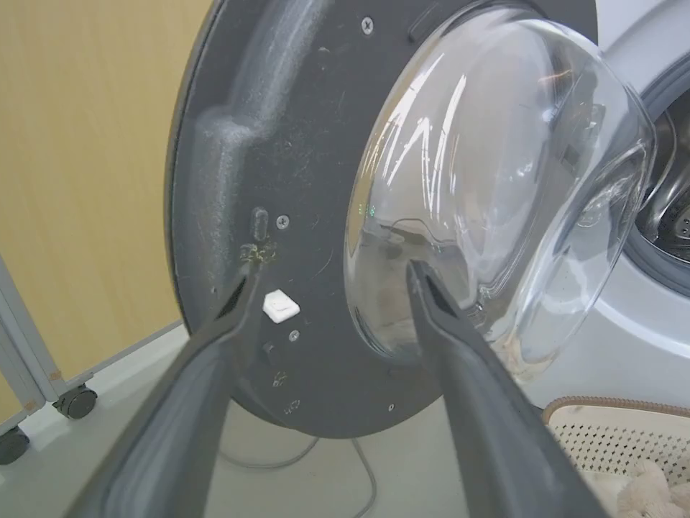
Looking at this photo, what's the depth of the spot at pixel column 366, row 308, in inches? Answer in JSON.
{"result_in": 10}
Can you tell me which is farther away, the spot at pixel column 460, row 250 or the spot at pixel column 663, row 47? Answer in JSON.
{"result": "spot at pixel column 663, row 47"}
Distance from camera: which is greater, the spot at pixel column 599, row 426 or the spot at pixel column 553, row 80? Answer in JSON.
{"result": "spot at pixel column 599, row 426"}
Of the two, the spot at pixel column 279, row 122 and the spot at pixel column 642, row 352, which is closest to the camera? Answer in JSON.
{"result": "spot at pixel column 279, row 122"}
Could you tell me how far apart the spot at pixel column 642, row 352 and the spot at pixel column 663, row 47 really are, in inches? Answer in JSON.
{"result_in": 16}
